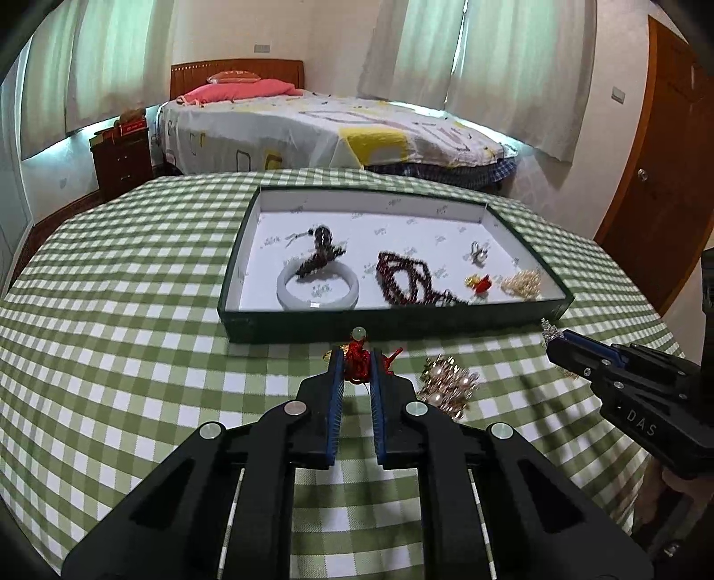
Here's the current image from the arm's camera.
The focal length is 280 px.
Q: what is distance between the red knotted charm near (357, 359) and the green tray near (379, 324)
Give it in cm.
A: My estimate is 6.8 cm.
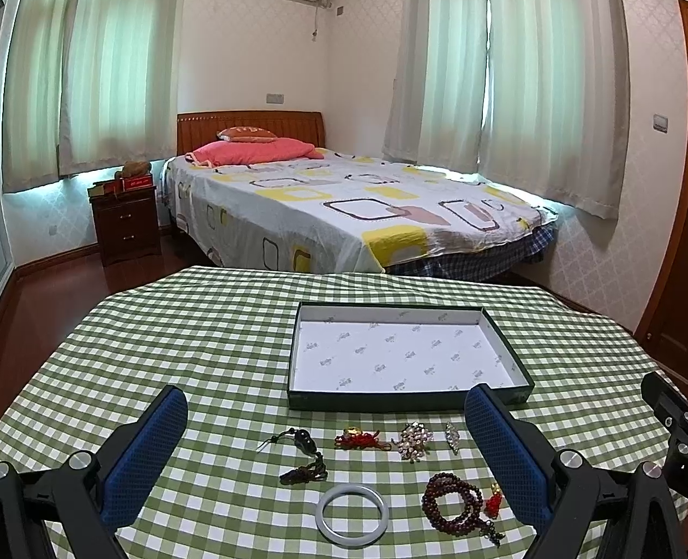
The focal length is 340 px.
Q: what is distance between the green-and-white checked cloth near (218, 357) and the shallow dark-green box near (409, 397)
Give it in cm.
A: My estimate is 27.5 cm.
